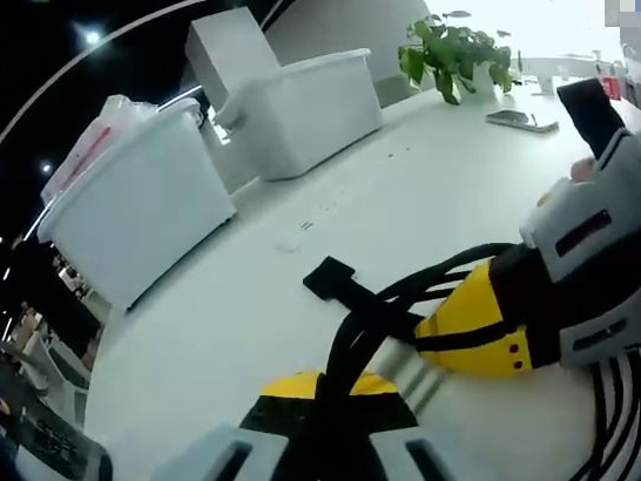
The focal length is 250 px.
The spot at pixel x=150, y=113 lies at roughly 15.0 inches from the camera.
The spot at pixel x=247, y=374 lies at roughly 6.1 inches from the camera.
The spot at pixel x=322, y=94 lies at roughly 19.2 inches from the camera.
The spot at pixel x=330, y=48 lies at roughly 99.8 inches from the camera.
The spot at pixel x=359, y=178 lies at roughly 14.5 inches from the camera.
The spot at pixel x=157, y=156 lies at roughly 14.3 inches from the camera.
